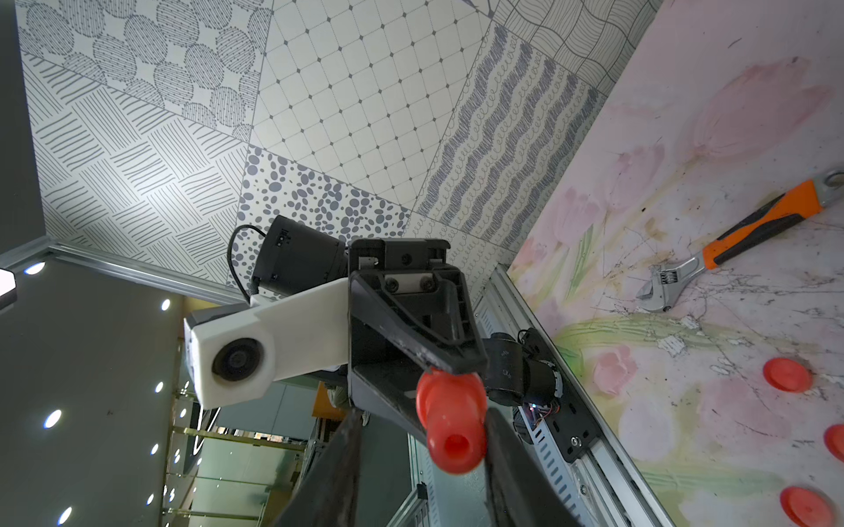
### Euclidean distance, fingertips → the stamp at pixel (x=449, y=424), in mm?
11

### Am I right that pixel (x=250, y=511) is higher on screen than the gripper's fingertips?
No

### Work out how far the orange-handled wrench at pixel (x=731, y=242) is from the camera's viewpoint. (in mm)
308

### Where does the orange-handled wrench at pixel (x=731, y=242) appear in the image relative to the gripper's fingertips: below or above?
Above

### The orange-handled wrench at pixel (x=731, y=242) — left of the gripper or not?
No

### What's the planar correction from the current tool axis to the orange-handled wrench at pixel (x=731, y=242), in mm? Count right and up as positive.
(326, -36)

